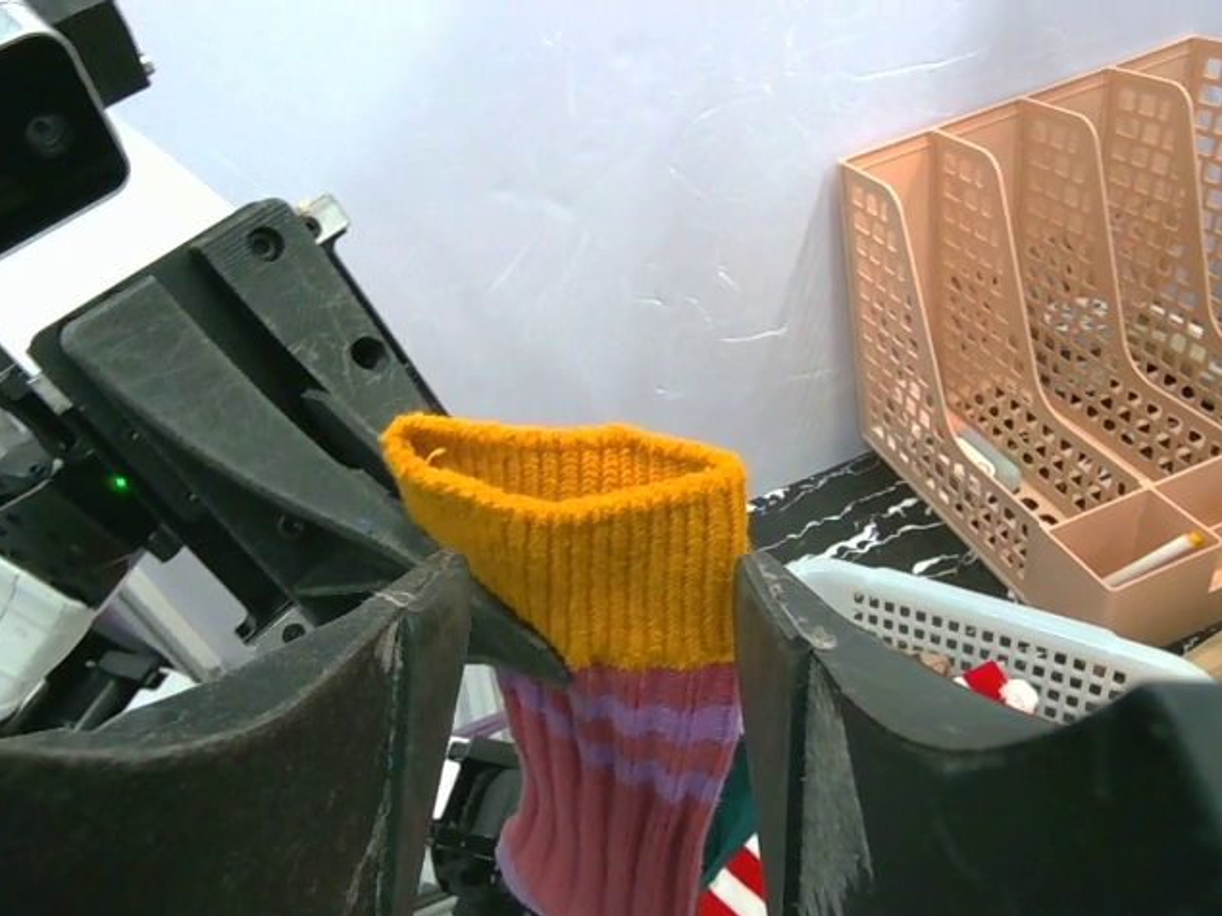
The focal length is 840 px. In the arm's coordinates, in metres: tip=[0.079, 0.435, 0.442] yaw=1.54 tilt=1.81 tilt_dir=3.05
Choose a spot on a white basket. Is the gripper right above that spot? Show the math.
White basket: pixel (1078, 662)
Where the gripper would land: (596, 569)
Offset right in the image: about 0.195 m
Offset up in the image: about 0.207 m (as if seen from straight overhead; perspective puts the point's pixel below the landing spot)
Image right, in the arm's axes = (cos(yaw), sin(yaw)) = (cos(1.54), sin(1.54)) = (0.031, 1.000)
Image up, in the arm's axes = (-sin(yaw), cos(yaw)) = (-1.000, 0.031)
Move = offset right * image right + offset up * image up = 0.195 * (0.031, 1.000) + 0.207 * (-1.000, 0.031) = (-0.201, 0.201) m
Target = tip + move = (0.079, 0.435) + (-0.201, 0.201) = (-0.122, 0.636) m
Length of the move = sqrt((-0.201)^2 + 0.201^2) = 0.284 m
Lined up (within 0.02 m)? 0.284 >= 0.02, so no
